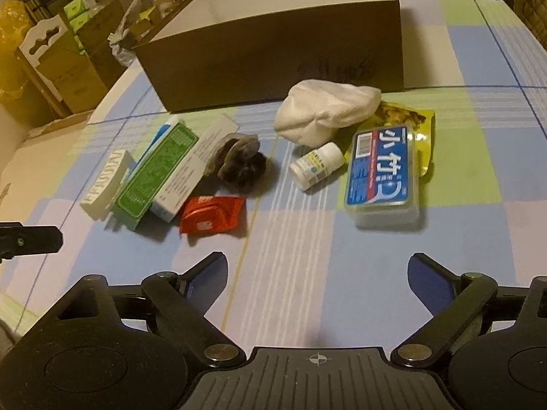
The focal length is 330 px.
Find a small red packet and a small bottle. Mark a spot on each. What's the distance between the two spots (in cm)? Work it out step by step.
Small red packet: at (204, 214), depth ≈ 28.6 cm
Small bottle: at (314, 166), depth ≈ 29.7 cm
Offset across the image ≈ 10.9 cm
Depth offset = 29.7 - 28.6 = 1.1 cm
Total distance = √(offset across the image² + depth offset²) = √(10.9² + 1.1²) = 11.0 cm
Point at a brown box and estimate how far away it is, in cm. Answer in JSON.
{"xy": [248, 35], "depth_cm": 34.5}
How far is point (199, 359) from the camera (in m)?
0.05
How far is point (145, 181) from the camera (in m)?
0.29
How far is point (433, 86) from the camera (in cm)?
38.0
